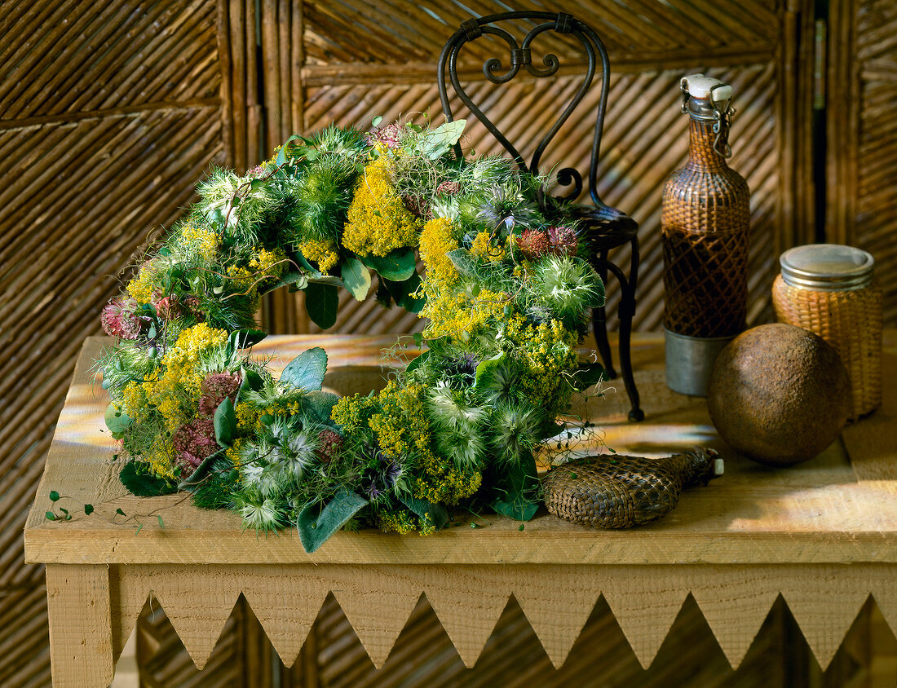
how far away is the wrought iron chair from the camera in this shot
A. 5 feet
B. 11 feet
A. 5 feet

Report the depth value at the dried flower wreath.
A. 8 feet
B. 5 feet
B. 5 feet

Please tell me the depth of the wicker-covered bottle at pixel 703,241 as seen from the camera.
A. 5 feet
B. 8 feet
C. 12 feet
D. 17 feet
A. 5 feet

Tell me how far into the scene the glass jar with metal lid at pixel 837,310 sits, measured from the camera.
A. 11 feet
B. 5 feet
B. 5 feet

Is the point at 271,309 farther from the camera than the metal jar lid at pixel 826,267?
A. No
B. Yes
B. Yes

